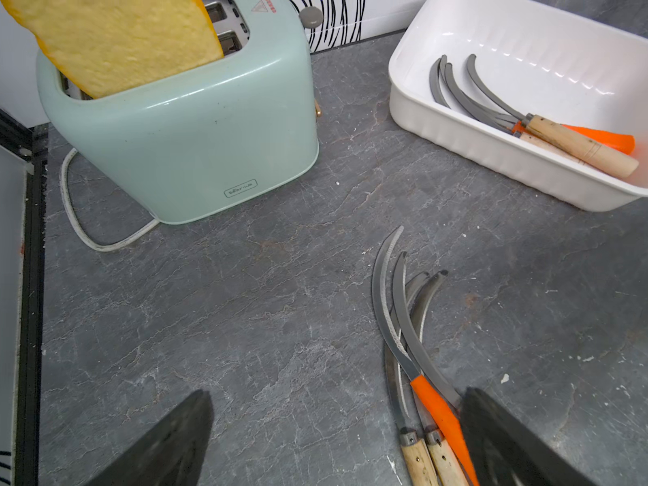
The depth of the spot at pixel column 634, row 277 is 31 centimetres.
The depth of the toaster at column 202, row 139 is 25 centimetres.
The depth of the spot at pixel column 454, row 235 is 34 centimetres.
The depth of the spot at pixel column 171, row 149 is 25 centimetres.
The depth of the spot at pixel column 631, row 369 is 28 centimetres.
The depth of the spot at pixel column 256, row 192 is 34 centimetres.
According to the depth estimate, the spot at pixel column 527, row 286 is 32 centimetres from the camera.
